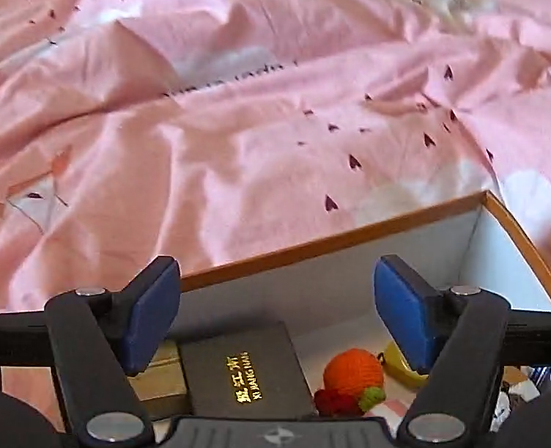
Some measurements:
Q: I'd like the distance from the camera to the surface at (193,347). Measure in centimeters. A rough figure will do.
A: 35 cm
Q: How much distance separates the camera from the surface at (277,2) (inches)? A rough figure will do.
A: 24 in
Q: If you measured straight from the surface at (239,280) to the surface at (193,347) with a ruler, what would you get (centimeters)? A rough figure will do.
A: 6 cm
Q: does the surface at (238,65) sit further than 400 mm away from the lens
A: yes
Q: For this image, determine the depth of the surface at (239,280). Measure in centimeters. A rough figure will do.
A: 34 cm
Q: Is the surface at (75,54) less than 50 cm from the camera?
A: no
